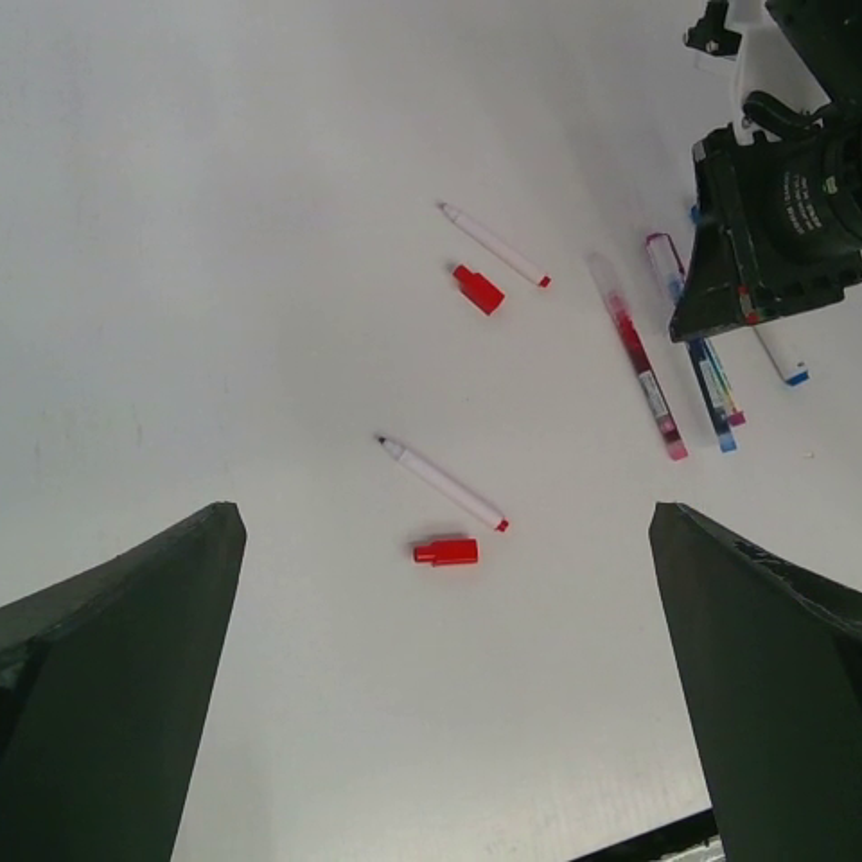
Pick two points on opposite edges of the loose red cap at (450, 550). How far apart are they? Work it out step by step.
Physical span ≈ 3.6 cm
Edges: (412, 553), (478, 549)
Apparent span = √((478 − 412)² + (553 − 549)²) = 66 px
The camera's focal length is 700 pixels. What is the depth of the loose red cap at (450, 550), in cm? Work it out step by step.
Distance = focal length × physical span ÷ apparent span = 700 × 3.6 ÷ 66 = 38.2 cm
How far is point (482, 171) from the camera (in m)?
0.462
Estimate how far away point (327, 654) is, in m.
0.357
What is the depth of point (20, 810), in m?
0.075
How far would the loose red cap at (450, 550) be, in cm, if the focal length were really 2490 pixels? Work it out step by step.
Distance = focal length × physical span ÷ apparent span = 2490 × 3.6 ÷ 66 = 135.8 cm
